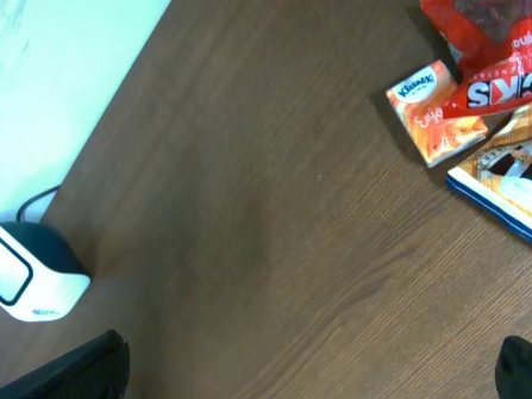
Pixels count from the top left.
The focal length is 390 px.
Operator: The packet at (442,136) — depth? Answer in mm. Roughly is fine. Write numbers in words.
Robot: three hundred thirteen millimetres
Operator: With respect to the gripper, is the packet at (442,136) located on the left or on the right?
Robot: right
